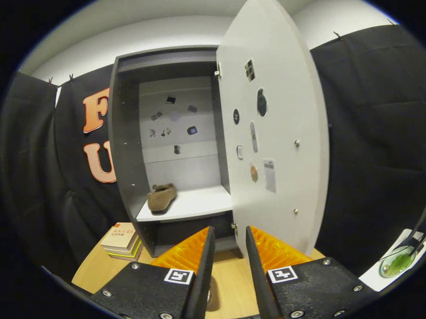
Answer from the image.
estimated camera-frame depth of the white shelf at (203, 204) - 20.6 inches
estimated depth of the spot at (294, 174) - 6.3 inches
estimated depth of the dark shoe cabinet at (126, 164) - 18.9 inches
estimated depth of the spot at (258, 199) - 10.7 inches
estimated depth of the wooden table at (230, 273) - 18.0 inches
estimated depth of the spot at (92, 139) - 30.4 inches
